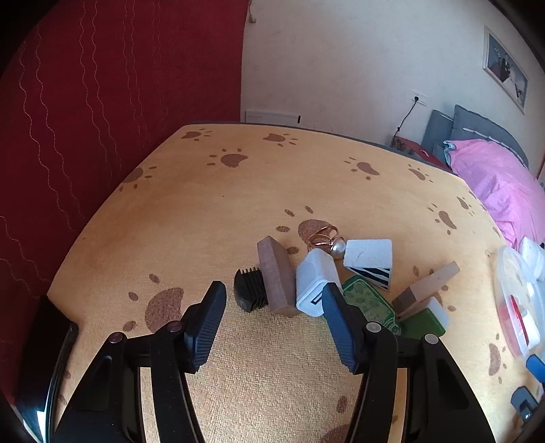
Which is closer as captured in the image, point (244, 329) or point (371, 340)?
point (371, 340)

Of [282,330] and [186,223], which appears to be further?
[186,223]

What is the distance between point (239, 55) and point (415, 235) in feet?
4.64

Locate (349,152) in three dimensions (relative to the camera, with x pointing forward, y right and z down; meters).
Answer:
(0.358, 0.145, -0.149)

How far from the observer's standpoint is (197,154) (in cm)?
30.6

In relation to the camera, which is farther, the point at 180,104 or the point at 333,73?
the point at 333,73

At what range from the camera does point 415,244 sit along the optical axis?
0.21m

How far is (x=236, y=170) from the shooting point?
27.7cm

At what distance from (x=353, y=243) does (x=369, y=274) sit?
0.103 feet

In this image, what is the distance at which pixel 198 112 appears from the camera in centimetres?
55.2

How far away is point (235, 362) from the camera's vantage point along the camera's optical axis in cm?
12.1

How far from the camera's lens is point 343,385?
4.44 inches

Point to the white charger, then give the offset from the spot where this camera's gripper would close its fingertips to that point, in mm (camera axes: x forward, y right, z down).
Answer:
(315,285), offset (-4, 27, -2)

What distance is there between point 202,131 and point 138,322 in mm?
374

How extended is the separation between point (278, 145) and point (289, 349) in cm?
31.4

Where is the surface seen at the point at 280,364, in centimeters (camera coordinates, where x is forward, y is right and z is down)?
(12.3, 0.5, 9.1)

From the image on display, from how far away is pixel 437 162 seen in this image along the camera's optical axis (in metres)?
1.10

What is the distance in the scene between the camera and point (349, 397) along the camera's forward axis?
10.6 centimetres

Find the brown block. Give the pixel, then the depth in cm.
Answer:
(277, 274), 14.3 cm
